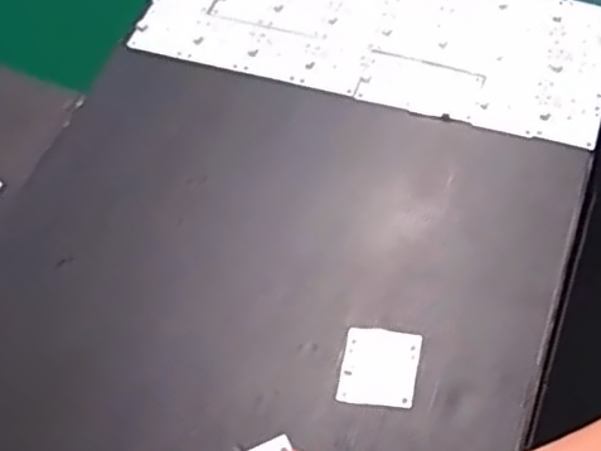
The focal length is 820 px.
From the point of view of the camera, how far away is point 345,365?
0.502 meters

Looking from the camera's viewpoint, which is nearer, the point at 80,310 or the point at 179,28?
the point at 80,310

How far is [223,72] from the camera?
0.636 m

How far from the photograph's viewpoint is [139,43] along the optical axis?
2.168 feet

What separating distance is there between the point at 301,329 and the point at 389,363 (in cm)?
6.3

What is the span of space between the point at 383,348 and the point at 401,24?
26.7 cm

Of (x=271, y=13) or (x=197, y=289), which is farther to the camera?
(x=271, y=13)

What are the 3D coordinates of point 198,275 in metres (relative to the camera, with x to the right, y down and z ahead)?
(-0.064, 0.033, 0.563)

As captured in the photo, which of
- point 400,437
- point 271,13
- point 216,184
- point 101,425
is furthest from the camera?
point 271,13

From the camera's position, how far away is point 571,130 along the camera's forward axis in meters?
0.564

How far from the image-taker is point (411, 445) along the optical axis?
1.518 ft

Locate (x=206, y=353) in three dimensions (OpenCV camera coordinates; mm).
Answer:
(-57, 80, 534)

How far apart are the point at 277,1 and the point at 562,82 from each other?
0.232 metres

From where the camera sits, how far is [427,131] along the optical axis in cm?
58.2

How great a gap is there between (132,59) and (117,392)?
0.854 feet

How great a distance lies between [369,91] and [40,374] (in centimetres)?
28.8

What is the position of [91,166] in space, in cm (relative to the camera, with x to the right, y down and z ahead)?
(-14.3, -4.1, 62.7)

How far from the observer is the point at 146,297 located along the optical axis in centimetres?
56.1

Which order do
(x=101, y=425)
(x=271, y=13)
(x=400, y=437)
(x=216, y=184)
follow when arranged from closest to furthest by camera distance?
(x=400, y=437) → (x=101, y=425) → (x=216, y=184) → (x=271, y=13)

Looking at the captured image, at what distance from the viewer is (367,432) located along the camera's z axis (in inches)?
18.65

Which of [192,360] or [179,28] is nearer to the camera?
[192,360]

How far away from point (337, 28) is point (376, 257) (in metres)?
0.202

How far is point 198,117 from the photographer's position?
0.621 metres
